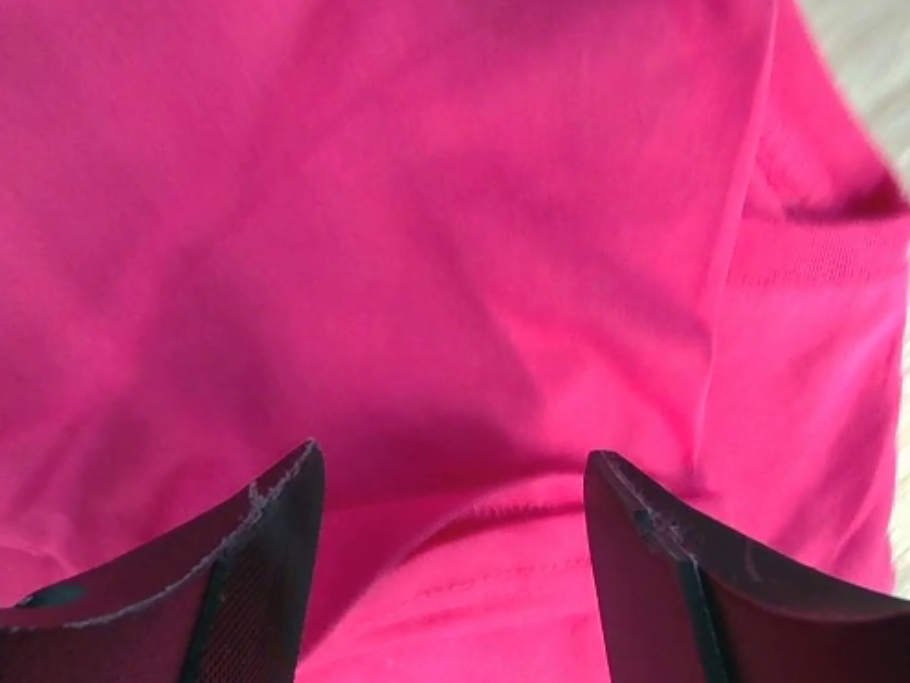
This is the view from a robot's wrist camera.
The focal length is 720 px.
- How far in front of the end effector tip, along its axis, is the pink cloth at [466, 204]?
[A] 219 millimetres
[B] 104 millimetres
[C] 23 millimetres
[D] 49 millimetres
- D
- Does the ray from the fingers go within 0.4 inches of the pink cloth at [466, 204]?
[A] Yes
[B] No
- B
